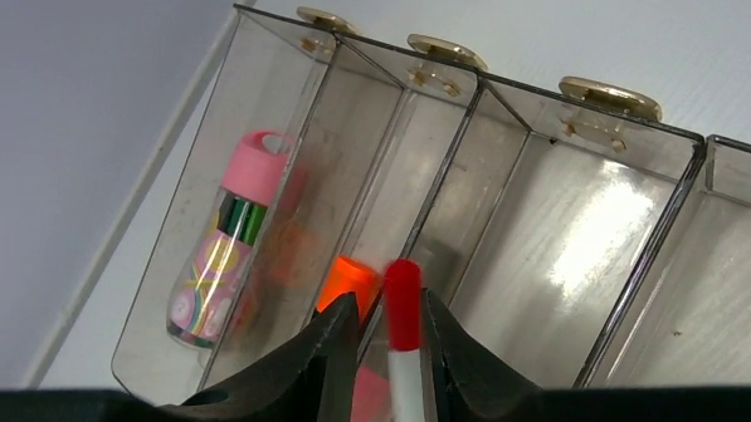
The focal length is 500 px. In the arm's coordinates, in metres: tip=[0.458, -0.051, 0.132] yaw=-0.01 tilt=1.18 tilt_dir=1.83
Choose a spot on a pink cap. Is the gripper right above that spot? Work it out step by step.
Pink cap: at (253, 175)
Spot straight below the gripper: (511, 321)
Error right in the picture: about -0.130 m
Error up in the picture: about 0.086 m
Picture right, in the arm's axes = (cos(yaw), sin(yaw)) = (cos(-0.01), sin(-0.01)) = (1.000, -0.010)
Picture up, in the arm's axes = (-sin(yaw), cos(yaw)) = (0.010, 1.000)
Move = error right * picture right + error up * picture up = -0.130 * (1.000, -0.010) + 0.086 * (0.010, 1.000) = (-0.129, 0.087) m
Goal = tip + move = (0.458, -0.051) + (-0.129, 0.087) = (0.329, 0.036) m
Length of the move = sqrt((-0.129)^2 + 0.087^2) = 0.156 m
Lined up (within 0.02 m)? 0.156 >= 0.02, so no
